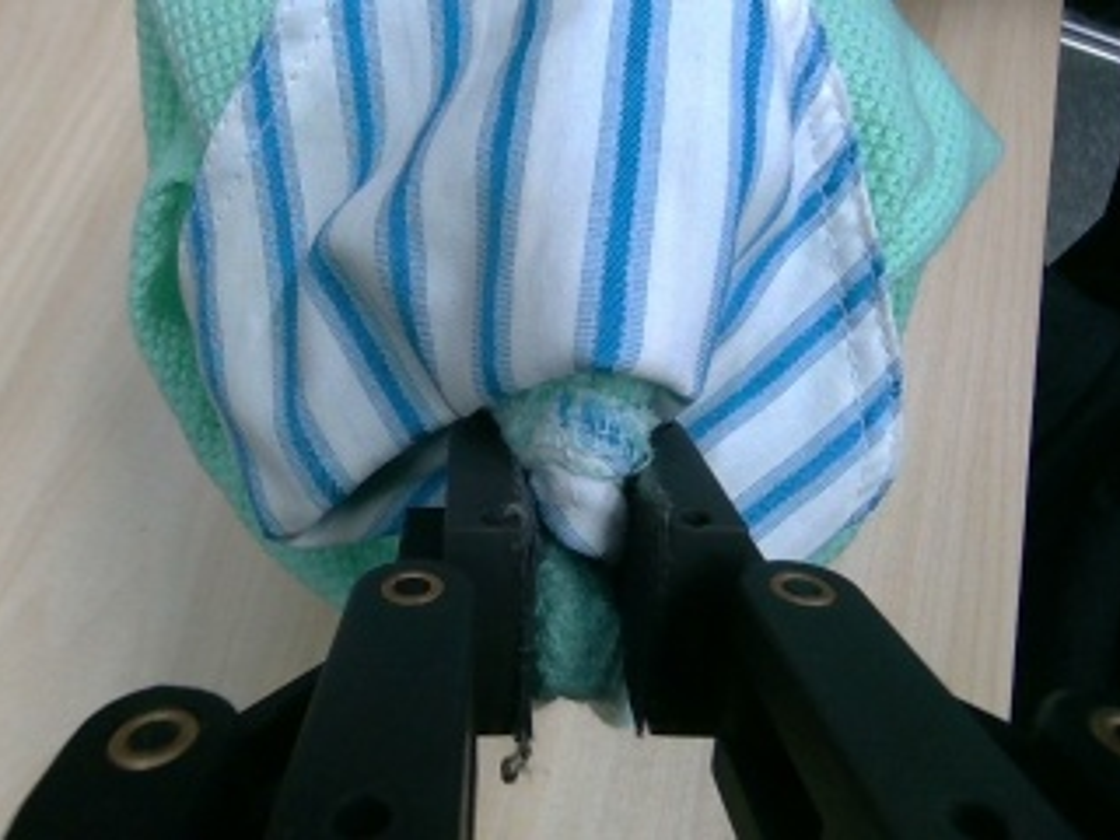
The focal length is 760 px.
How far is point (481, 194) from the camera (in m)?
0.08
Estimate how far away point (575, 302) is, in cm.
7.9
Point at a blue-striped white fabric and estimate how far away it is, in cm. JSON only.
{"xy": [533, 187], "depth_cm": 7.9}
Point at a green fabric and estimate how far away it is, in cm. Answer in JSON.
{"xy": [929, 141], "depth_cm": 10.2}
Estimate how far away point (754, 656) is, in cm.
6.7
